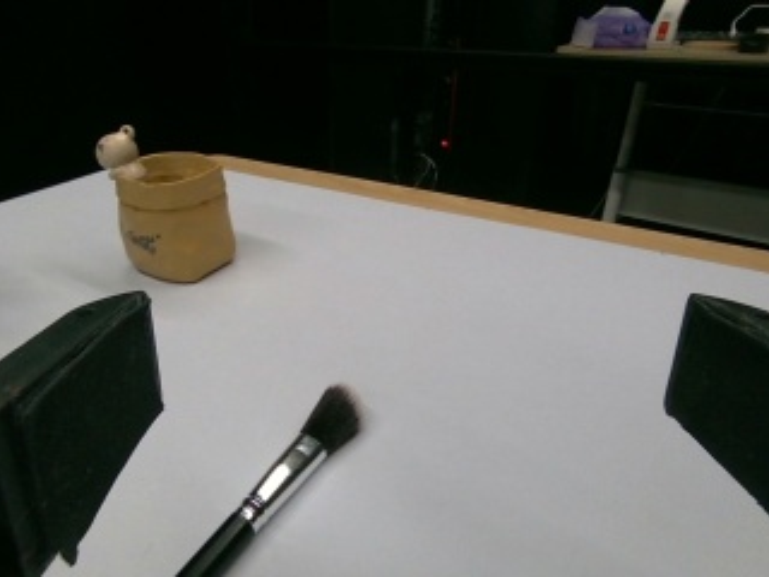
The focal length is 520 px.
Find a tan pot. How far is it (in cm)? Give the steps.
Pixel: (171, 203)
Endpoints: (122, 225), (226, 210)
Apparent size = sqrt((226 - 122)^2 + (225 - 210)^2) = 105 px
Real size: about 7.4 cm
Depth = focal length * real size / apparent size = 520 * 7.4 / 105 = 36.6 cm
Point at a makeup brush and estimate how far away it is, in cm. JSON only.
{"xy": [328, 431], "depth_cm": 23.2}
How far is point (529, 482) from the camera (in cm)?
22.0
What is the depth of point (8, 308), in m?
0.355
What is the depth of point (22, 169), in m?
0.866
